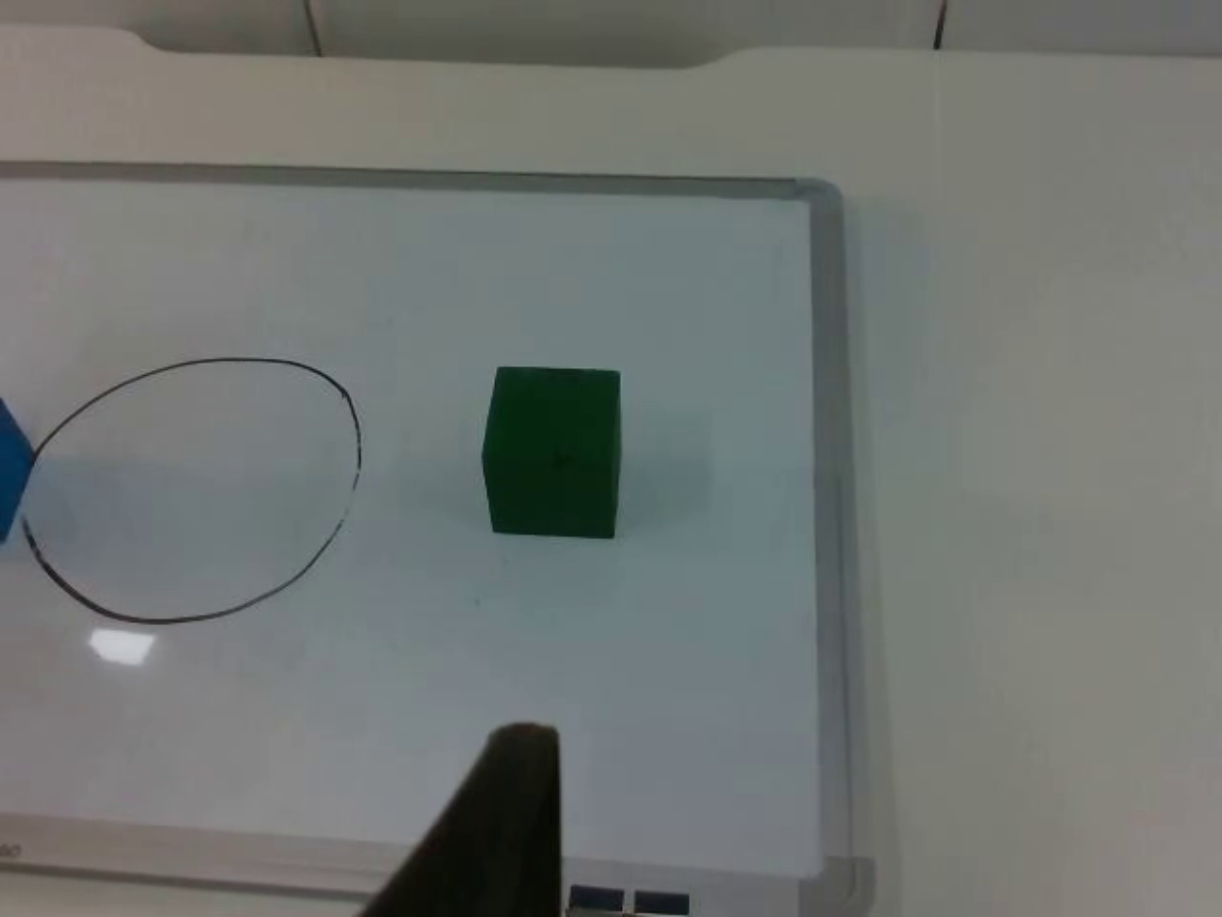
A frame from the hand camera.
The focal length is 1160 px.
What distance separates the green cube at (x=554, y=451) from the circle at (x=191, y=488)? about 169 millimeters
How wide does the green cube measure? about 50 millimeters
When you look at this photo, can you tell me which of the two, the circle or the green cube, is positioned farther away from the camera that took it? the circle
